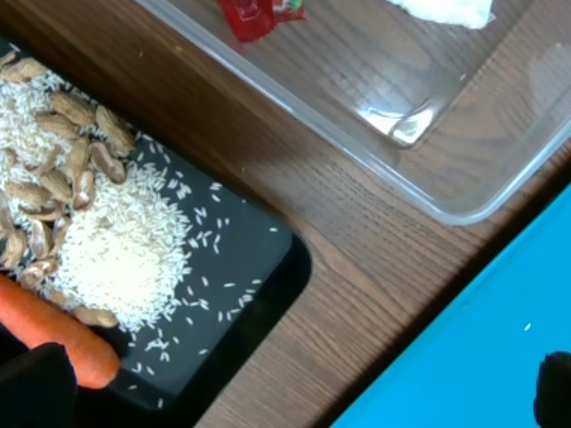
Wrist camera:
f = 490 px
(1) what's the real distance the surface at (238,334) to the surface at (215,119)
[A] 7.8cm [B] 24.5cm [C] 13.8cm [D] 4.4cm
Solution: [C] 13.8cm
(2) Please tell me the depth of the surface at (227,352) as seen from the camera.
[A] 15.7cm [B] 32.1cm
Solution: [B] 32.1cm
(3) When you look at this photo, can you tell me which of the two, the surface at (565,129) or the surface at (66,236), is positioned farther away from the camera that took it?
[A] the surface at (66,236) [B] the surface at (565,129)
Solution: [A] the surface at (66,236)
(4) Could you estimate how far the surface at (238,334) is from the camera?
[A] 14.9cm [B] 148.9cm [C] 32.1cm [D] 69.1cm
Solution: [C] 32.1cm
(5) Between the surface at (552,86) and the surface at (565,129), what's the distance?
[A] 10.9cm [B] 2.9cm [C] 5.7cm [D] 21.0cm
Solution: [A] 10.9cm
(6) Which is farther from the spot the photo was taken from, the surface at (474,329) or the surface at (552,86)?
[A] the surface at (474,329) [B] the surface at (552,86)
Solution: [A] the surface at (474,329)
